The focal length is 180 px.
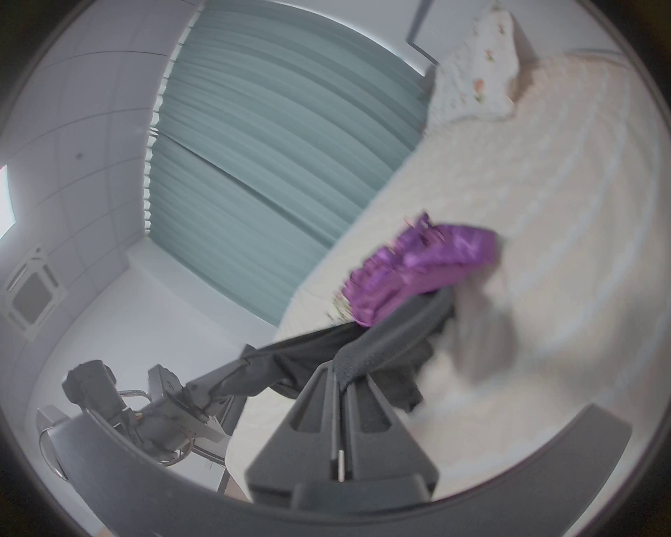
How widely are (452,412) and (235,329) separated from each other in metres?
2.762

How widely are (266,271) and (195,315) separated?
135.6 cm

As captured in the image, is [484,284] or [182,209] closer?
[484,284]

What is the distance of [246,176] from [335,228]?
37.75 inches

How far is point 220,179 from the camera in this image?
148.1cm

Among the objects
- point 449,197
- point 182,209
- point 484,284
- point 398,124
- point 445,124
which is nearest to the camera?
point 484,284

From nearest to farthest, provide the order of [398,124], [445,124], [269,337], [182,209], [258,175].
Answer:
[445,124]
[398,124]
[258,175]
[182,209]
[269,337]

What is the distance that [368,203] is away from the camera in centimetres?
145.6

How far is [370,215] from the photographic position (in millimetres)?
943

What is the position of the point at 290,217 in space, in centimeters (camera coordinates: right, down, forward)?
(-41.3, -47.9, 162.9)

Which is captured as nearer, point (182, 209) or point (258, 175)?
point (258, 175)

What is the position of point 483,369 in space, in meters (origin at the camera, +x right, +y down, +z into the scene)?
(0.162, 0.109, 0.146)

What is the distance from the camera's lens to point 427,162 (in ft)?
2.005

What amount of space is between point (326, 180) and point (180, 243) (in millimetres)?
2250

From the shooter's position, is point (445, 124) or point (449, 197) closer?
point (449, 197)

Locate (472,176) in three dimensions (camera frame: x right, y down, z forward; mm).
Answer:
(313, -209, 321)

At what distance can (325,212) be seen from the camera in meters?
1.553

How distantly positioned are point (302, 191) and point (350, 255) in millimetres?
940

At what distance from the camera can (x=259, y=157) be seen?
1.337 m

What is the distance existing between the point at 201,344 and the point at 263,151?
8.441 ft

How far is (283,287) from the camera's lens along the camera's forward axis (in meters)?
2.185

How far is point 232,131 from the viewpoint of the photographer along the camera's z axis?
1210mm

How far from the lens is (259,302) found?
8.039ft
